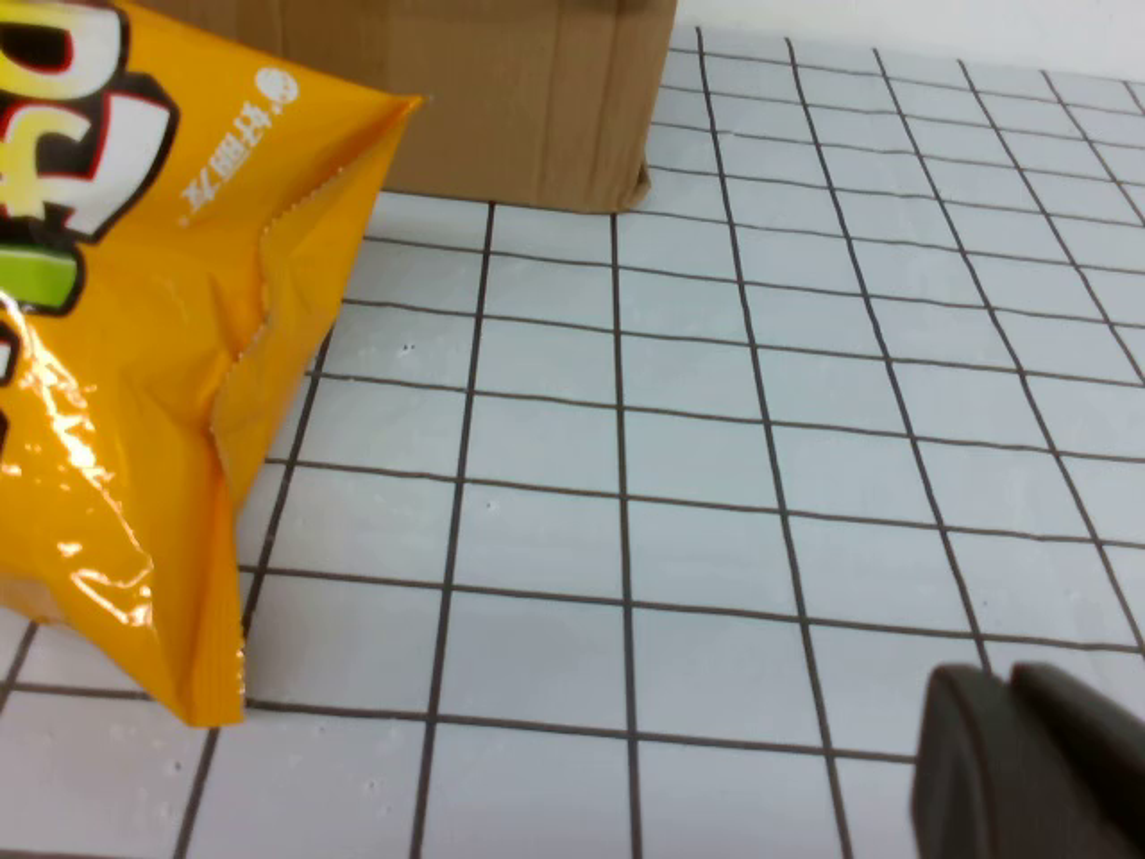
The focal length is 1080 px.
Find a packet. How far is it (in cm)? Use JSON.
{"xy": [192, 178], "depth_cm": 24.8}
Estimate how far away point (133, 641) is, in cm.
21.9
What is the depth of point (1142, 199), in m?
0.493
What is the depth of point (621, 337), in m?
0.369
